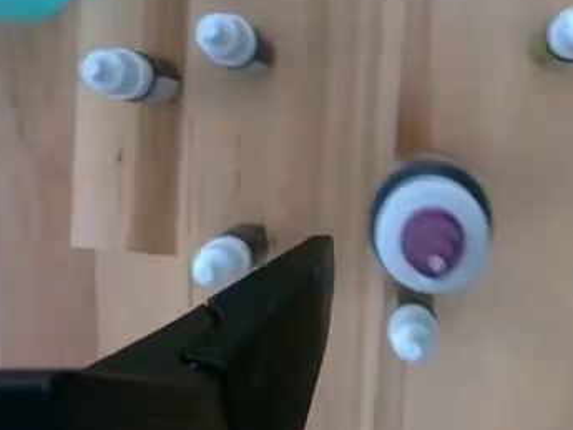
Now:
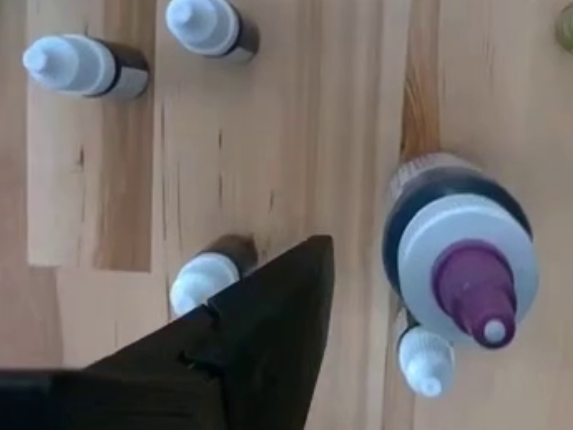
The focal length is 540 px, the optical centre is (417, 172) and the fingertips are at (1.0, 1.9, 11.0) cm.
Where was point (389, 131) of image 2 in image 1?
[385, 134]
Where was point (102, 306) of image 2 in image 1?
[133, 285]
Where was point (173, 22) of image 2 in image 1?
[202, 39]
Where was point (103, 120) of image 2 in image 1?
[141, 121]
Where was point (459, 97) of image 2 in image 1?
[447, 104]
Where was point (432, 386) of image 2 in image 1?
[413, 349]
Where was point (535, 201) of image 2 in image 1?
[508, 196]
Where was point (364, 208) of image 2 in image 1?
[362, 200]
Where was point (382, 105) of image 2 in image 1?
[379, 111]
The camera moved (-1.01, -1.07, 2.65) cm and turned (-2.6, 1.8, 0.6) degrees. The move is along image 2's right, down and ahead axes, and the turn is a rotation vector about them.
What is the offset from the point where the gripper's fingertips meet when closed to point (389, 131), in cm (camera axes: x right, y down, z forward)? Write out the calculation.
Match in image 1: (385, 134)
Lens distortion: small
Corrected for the turn = (385, 134) rotated by (2.6, -1.8, -0.6) degrees = (367, 110)
Parallax in x = 367 - 389 = -22 px
Pixels from centre = 367 - 417 = -50 px
Depth = (focal length * move right - pixels from centre * move ahead) / parallax = (540 * (-1.01) - (-50) * 2.65) / (-22) = (-545.4 - (-132.5)) / (-22) = -412.9 / (-22) = 18.8 cm
Right of the camera = (x - centre x) * depth / focal length = (389 - 417) * 18.8 / 540 = -1.0 cm
Down from the camera = (y - centre y) * depth / focal length = (131 - 172) * 18.8 / 540 = -1.4 cm
From the fingertips = (right, down, depth) - fingertips = (-1.0, -1.4, 18.8) - (1.0, 1.9, 11.0) = (-2.0, -3.3, 7.8) cm
Between the fingers? no
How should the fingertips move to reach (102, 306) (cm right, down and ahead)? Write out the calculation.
Match in image 1: (133, 285)
Lens distortion: small
Corrected for the turn = (133, 285) rotated by (2.6, -1.8, -0.6) degrees = (115, 264)
Parallax in y = 264 - 306 = -42 px
Pixels from centre = 264 - 172 = 92 px
Depth = (focal length * move down - pixels from centre * move ahead) / parallax = (540 * (-1.07) - 92 * 2.65) / (-42) = (-577.8 - 243.8) / (-42) = -821.6 / (-42) = 19.6 cm
Right of the camera ≈ -11.6 cm
Down from the camera ≈ 4.9 cm
From the fingertips = (right, down, depth) - fingertips = (-11.6, 4.9, 19.6) - (1.0, 1.9, 11.0) = (-12.6, 3.0, 8.6) cm
Between the fingers? no
